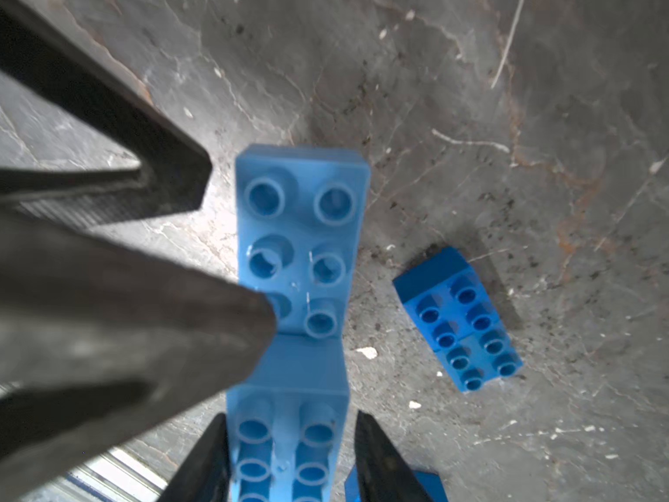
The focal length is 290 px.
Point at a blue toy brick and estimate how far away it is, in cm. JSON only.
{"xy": [444, 299], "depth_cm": 12.6}
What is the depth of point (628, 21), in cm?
9.8
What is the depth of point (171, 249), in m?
0.143
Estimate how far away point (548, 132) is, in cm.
11.3
